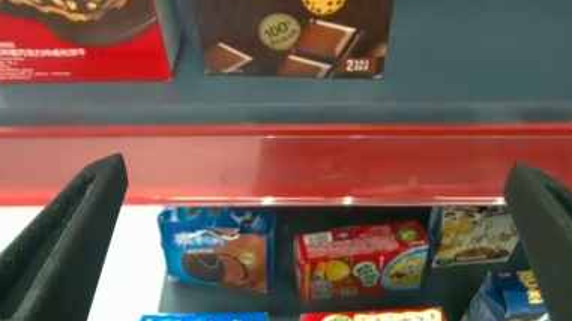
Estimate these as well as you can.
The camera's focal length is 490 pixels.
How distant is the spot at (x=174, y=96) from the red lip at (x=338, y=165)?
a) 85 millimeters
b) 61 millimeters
a)
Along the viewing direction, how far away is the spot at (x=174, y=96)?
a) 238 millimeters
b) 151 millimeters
a)
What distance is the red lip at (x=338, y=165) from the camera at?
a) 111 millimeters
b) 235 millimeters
b)
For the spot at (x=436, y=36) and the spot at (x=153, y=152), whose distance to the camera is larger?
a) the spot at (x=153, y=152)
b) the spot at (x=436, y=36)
b)
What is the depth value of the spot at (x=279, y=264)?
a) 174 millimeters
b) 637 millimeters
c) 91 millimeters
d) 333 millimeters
b)
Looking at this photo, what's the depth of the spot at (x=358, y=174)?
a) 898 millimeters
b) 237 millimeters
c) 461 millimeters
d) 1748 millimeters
b)
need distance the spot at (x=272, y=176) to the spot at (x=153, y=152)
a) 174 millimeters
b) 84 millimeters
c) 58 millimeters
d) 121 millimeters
c)
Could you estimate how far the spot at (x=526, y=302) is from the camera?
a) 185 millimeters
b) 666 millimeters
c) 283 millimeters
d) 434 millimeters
d)
